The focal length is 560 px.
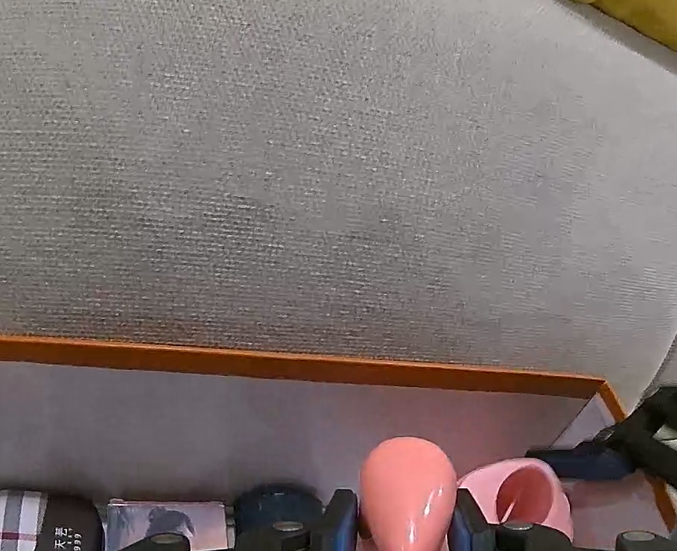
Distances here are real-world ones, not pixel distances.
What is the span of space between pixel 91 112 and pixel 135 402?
0.12 m

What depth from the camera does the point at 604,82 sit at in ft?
0.94

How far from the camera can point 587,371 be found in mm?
351

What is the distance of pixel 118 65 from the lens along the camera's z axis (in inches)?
8.45

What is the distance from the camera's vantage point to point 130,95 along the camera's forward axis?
22.0cm

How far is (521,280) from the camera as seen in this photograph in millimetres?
303

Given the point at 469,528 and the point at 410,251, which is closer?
the point at 469,528

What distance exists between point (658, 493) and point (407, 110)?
0.20 metres

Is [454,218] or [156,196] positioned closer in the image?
[156,196]

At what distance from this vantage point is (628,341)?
0.35 meters

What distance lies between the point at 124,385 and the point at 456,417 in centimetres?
13.9

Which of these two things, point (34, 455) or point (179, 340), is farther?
point (179, 340)

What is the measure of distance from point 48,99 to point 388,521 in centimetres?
21.0

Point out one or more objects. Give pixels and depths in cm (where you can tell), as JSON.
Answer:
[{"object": "pink pump bottle", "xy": [407, 514], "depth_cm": 11.6}, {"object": "black case", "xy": [59, 544], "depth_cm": 19.8}, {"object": "grey sofa", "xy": [258, 134], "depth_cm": 24.1}, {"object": "plaid case", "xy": [7, 544], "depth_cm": 19.0}, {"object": "orange box", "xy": [258, 365], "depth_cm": 19.6}, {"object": "jug", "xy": [521, 495]}]

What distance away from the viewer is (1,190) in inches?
8.31

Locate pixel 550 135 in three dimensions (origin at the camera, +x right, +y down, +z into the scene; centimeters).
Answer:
(11.1, -7.9, 28.4)

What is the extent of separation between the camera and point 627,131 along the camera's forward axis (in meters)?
0.30

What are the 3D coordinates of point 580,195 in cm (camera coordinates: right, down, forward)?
(13.5, -4.9, 29.9)
